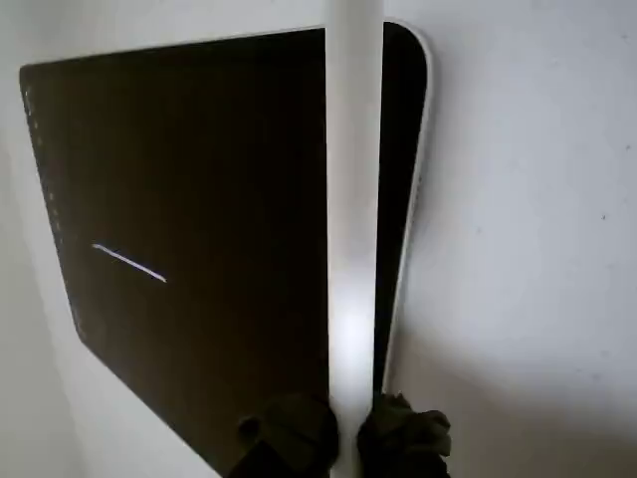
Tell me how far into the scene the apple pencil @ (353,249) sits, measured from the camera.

approx. 7.3 centimetres

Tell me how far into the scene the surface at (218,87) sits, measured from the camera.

approx. 10.3 centimetres

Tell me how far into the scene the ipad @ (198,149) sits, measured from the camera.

approx. 11.8 centimetres

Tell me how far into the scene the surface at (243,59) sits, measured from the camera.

approx. 9.4 centimetres

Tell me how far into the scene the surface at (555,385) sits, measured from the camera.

approx. 7.1 centimetres

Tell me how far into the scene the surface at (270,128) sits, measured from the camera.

approx. 9.4 centimetres

